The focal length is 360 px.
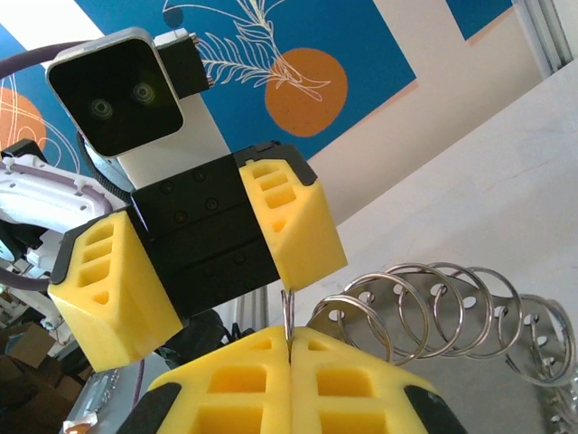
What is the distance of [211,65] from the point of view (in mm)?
646

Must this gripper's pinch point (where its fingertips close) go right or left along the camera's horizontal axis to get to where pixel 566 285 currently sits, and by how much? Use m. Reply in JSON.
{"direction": "right", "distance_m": 0.268}

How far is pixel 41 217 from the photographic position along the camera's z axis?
1.112ft

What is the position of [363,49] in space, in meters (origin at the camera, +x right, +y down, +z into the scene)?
(0.142, -0.311, 0.655)

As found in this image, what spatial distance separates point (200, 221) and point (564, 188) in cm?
46.0

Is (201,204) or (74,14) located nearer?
(201,204)

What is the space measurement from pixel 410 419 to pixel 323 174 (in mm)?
702

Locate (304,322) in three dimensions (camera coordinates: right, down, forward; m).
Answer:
(0.027, 0.163, 0.551)

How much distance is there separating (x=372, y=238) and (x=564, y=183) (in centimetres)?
27.3

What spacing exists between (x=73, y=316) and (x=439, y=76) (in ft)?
2.44

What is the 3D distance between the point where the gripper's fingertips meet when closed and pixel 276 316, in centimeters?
54.1

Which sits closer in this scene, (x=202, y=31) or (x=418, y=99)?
(x=202, y=31)

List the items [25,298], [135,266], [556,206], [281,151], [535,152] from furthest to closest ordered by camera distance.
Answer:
1. [25,298]
2. [535,152]
3. [556,206]
4. [281,151]
5. [135,266]

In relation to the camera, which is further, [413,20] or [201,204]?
[413,20]

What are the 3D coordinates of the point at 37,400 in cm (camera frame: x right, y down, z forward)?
(-174.8, 128.7, 246.2)

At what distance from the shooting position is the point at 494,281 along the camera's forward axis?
38.5cm

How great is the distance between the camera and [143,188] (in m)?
0.16

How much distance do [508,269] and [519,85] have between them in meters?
0.50

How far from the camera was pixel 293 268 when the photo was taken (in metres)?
0.10

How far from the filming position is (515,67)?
0.69 metres

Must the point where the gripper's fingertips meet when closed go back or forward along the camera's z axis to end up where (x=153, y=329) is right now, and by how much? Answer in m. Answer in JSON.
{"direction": "forward", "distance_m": 0.023}

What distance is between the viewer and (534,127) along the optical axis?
551 millimetres

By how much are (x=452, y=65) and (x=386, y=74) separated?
0.13 metres

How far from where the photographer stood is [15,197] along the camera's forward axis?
339 mm

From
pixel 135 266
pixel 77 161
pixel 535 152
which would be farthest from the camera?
pixel 77 161

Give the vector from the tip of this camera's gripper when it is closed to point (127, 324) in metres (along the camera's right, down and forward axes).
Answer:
(-0.046, -0.004, 0.004)

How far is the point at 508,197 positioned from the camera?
18.69 inches
